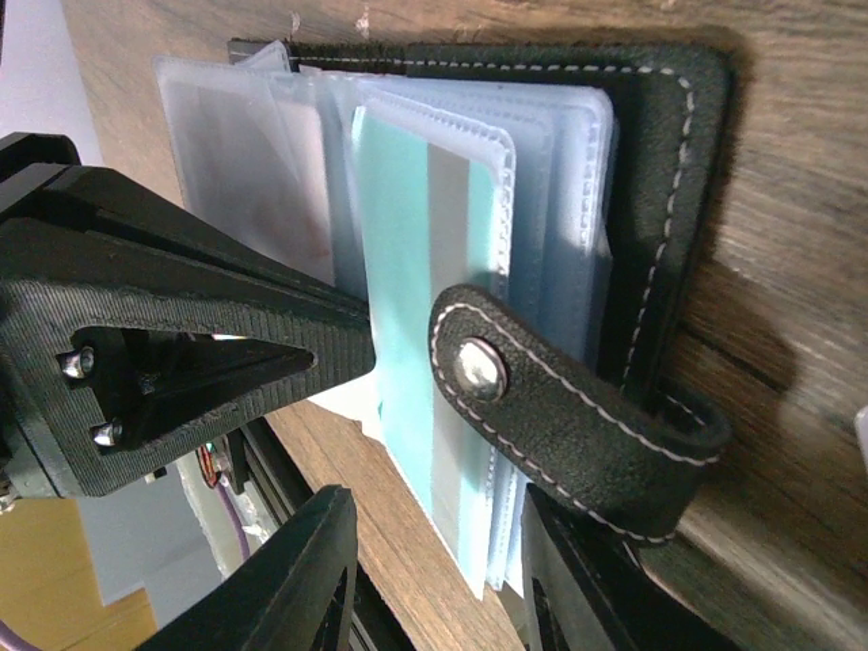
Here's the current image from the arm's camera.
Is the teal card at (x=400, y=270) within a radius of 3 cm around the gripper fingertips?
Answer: No.
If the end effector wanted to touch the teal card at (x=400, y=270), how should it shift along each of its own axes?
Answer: Left by 0.8 cm, up by 3.8 cm, forward by 2.5 cm.
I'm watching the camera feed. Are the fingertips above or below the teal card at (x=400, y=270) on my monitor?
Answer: Below.
